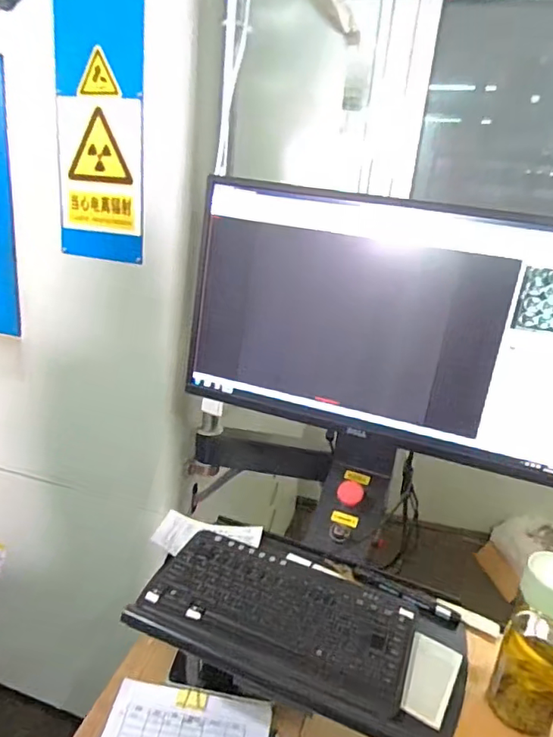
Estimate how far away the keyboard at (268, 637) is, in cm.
64.5
